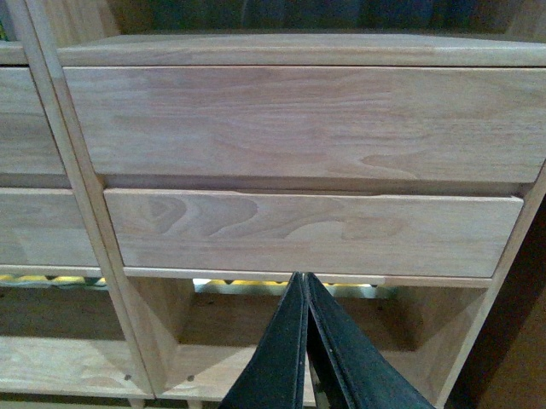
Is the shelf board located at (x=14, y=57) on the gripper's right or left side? left
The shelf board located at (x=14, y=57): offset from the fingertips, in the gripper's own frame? 289 millimeters to the left; 29 millimeters up; 320 millimeters forward
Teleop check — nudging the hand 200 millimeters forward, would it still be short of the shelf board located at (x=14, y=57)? yes
